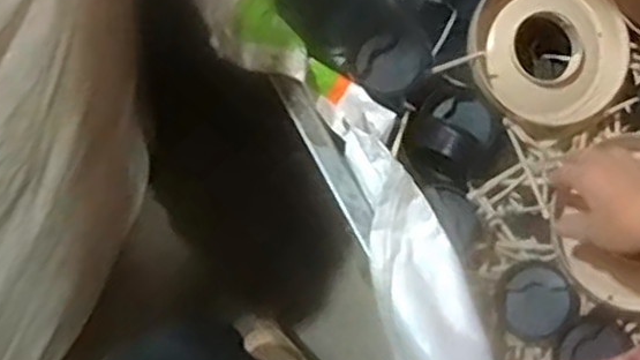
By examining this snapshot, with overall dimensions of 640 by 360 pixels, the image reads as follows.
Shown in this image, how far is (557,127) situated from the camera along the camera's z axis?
74.7cm

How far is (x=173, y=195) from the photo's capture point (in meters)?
0.938

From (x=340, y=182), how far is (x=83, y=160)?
10.50 inches

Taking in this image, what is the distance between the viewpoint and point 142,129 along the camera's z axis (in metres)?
0.931

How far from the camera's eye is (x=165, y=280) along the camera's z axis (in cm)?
91.9

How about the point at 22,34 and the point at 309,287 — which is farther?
the point at 309,287

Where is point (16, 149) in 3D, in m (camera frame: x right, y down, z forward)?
(-0.229, -0.025, 0.657)

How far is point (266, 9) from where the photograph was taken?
753mm

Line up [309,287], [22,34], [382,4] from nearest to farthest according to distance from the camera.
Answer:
[22,34] → [382,4] → [309,287]

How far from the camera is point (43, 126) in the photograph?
68.7cm

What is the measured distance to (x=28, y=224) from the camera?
706 mm

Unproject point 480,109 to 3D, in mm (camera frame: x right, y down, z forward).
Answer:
(160, -71, 764)

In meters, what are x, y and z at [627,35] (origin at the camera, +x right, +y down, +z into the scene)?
(0.311, -0.146, 0.750)

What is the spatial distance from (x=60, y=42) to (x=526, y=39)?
16.48 inches

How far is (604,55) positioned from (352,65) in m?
0.254

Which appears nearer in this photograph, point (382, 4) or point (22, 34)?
point (22, 34)

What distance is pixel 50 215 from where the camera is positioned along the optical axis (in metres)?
0.749

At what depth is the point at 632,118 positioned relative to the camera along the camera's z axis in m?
0.746

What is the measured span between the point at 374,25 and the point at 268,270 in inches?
12.21

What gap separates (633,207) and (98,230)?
0.558m

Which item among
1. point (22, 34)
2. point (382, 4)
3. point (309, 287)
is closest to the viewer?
point (22, 34)

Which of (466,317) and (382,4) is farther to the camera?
(382,4)

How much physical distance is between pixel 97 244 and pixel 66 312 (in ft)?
0.252
